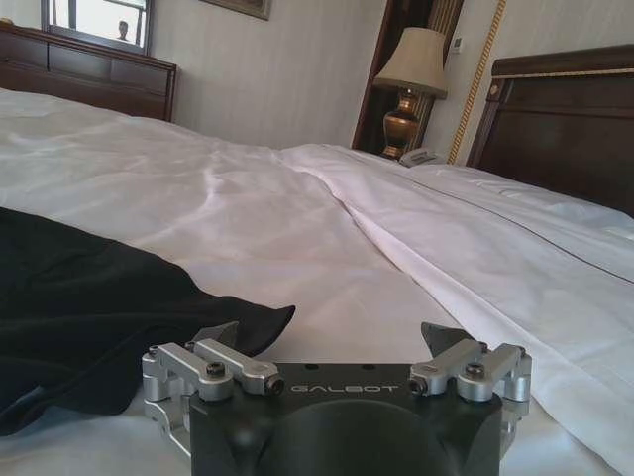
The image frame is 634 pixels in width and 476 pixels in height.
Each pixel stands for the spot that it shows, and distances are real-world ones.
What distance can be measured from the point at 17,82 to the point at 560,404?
10.100 ft

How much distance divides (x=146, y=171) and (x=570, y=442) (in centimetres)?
60.9

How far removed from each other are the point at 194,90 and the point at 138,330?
3187mm

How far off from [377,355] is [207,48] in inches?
127.15

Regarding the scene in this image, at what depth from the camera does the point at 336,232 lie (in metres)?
0.506

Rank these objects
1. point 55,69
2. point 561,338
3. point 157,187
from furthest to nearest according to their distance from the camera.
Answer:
1. point 55,69
2. point 157,187
3. point 561,338

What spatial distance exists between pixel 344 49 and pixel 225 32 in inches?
38.22

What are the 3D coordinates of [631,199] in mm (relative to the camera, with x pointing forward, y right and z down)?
(1187, 990, -129)

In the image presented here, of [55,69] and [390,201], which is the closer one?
[390,201]

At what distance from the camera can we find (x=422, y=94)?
2229 millimetres

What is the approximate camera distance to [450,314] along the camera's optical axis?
35.4 cm

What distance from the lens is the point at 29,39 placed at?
2295 mm

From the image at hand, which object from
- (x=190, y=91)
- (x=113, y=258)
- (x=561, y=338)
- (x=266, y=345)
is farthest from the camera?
(x=190, y=91)

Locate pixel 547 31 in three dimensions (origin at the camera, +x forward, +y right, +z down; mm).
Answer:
(1605, 986, -882)

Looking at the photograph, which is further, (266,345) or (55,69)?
(55,69)

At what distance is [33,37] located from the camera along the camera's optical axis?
2.296 metres

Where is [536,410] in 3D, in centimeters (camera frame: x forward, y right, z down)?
(24.7, 14.5, 10.9)

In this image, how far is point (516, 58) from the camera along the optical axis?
1.668m

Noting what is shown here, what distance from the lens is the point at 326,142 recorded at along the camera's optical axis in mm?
3454

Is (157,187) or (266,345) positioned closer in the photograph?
(266,345)

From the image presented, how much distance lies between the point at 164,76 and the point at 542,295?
275.6cm

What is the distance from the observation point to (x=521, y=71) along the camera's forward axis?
163.6cm

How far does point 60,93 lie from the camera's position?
242.9 cm
